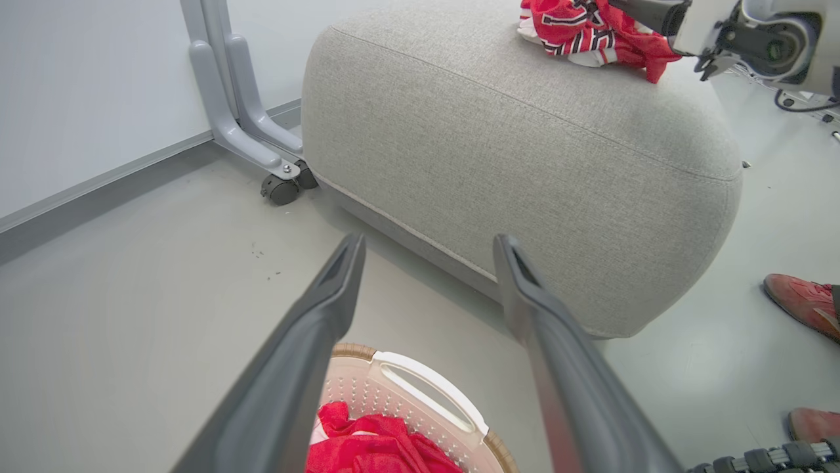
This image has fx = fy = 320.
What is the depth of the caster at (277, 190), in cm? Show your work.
Actual size ≈ 6.2 cm
Edges: (261, 186), (296, 195)
Size in pixels = √((296 − 261)² + (195 − 186)²) = 36 px
Distance from the camera = focal length × actual size / size in pixels = 320 × 6.2 / 36 = 55.1 cm
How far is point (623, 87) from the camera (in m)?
0.329
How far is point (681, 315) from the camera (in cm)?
57.7
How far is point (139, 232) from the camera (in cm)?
50.7
